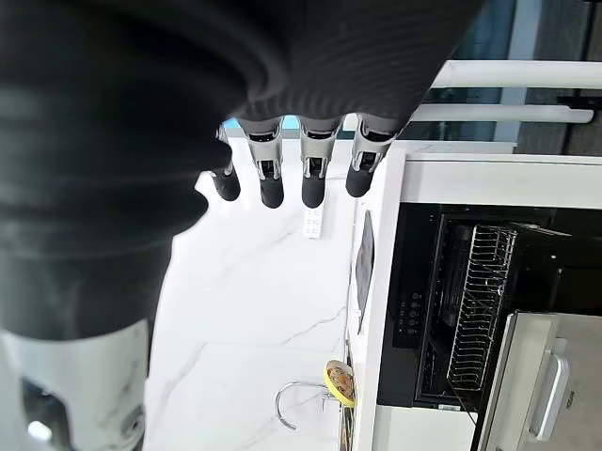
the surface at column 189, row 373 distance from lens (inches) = 60
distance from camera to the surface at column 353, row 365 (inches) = 40
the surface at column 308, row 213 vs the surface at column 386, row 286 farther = surface at column 308, row 213
